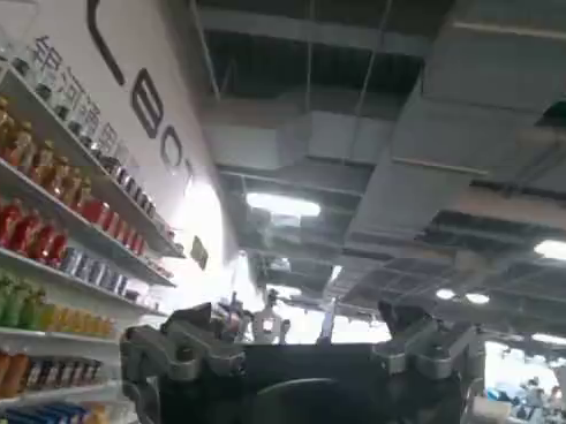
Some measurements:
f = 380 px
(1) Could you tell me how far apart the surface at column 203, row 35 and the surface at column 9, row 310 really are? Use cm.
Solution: 303.4
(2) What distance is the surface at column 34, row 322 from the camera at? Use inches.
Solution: 72.7
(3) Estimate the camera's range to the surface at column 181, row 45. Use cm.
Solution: 403.7
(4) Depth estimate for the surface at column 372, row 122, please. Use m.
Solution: 4.404
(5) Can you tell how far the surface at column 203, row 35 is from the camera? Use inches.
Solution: 148.2
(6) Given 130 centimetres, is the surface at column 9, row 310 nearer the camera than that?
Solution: No.
